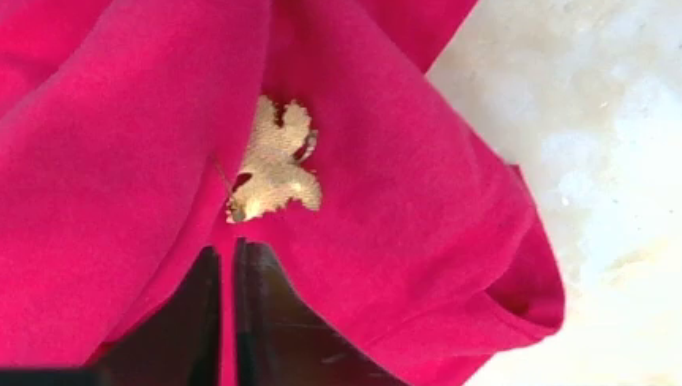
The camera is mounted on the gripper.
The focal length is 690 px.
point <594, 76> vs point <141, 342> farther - Point <594, 76>.
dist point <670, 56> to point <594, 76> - 2.6 centimeters.
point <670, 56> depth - 25.9 centimeters.
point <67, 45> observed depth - 25.8 centimeters.
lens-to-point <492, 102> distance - 26.2 centimeters.
